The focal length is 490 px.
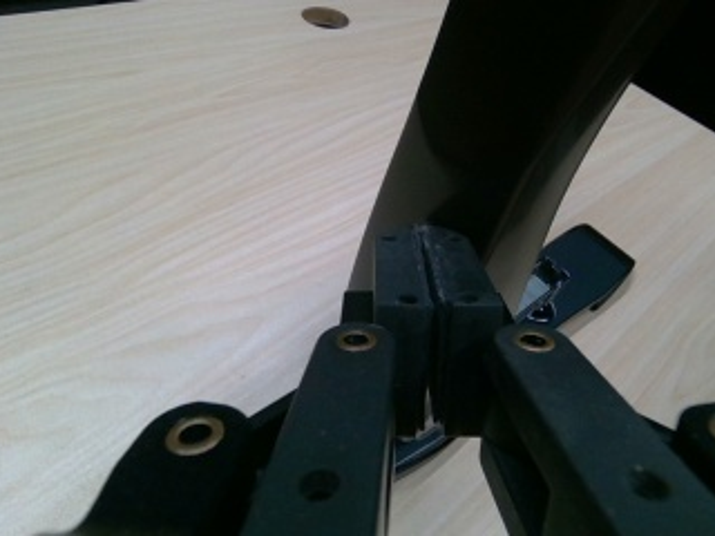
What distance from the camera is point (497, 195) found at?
11.0cm

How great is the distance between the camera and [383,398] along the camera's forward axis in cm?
6.3

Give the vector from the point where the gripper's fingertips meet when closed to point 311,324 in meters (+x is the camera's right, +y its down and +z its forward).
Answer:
(-0.040, 0.028, 0.151)

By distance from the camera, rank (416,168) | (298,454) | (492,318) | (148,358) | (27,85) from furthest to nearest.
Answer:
1. (27,85)
2. (148,358)
3. (416,168)
4. (492,318)
5. (298,454)

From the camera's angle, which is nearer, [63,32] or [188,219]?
[188,219]

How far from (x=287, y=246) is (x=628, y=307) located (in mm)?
223

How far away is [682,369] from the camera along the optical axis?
280mm

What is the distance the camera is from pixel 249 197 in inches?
12.42

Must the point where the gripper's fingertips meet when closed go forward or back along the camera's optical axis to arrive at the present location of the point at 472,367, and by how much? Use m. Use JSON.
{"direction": "back", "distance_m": 0.028}

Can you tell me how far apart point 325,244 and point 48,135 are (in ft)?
0.64

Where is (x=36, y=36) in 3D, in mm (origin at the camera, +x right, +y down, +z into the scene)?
(-251, -181, 392)

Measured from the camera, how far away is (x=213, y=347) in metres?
0.24

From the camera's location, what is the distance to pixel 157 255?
0.28 m

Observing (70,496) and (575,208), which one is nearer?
(70,496)

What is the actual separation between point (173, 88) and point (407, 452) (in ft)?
1.05

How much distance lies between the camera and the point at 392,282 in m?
0.09

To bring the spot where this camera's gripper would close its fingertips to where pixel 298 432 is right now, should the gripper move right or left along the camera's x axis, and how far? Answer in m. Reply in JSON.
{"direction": "left", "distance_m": 0.023}

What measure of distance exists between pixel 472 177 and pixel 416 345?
0.05 meters

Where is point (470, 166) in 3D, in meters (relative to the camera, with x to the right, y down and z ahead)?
(0.027, -0.024, 0.113)

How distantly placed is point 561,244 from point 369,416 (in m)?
0.28

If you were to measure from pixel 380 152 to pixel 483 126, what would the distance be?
0.27 m

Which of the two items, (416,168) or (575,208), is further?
(575,208)

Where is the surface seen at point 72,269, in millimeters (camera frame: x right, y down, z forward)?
(-149, 1, 262)

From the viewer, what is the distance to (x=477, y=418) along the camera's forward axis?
0.08 m

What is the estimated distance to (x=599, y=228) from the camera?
1.158ft

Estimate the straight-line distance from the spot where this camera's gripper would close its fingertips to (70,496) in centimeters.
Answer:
17.6

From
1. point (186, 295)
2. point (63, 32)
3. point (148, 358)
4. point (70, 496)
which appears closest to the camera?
point (70, 496)
